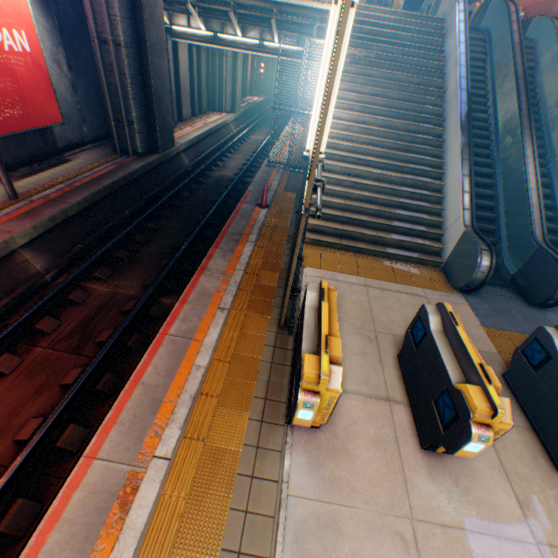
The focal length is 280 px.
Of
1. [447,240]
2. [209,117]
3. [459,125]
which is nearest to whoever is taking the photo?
[447,240]

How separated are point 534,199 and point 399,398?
751 cm

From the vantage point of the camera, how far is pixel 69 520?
2.96 meters

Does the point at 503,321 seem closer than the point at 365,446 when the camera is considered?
No

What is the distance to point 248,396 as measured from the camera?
4.30 m

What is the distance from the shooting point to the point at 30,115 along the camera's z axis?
861 cm

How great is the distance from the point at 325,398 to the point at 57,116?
12.4 metres

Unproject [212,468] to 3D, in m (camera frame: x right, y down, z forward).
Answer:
(-0.83, 2.37, 3.49)

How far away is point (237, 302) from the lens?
5863 millimetres

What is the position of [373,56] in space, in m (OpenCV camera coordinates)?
(3.49, -8.21, 10.28)

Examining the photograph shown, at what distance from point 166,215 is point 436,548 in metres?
11.2

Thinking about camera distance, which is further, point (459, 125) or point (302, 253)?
point (459, 125)

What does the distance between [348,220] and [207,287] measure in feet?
15.3

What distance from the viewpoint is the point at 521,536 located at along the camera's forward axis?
132 inches

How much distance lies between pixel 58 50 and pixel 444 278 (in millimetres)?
14903

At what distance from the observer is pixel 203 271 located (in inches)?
258

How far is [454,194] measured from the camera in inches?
315

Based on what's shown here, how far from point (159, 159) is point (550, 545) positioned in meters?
15.4

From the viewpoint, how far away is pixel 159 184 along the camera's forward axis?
12.6 meters

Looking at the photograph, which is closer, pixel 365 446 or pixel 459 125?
pixel 365 446

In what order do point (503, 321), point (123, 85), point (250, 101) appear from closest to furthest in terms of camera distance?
point (503, 321) → point (123, 85) → point (250, 101)

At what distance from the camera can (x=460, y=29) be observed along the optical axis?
991 centimetres

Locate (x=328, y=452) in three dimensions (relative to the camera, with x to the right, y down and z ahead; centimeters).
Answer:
(67, 237, 380)
